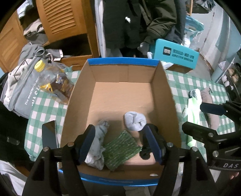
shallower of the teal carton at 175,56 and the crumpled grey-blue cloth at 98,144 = the crumpled grey-blue cloth
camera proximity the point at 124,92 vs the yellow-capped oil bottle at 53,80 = the yellow-capped oil bottle at 53,80
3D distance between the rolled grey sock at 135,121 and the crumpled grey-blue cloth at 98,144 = 10.9 cm
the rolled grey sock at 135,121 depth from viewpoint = 22.5 cm
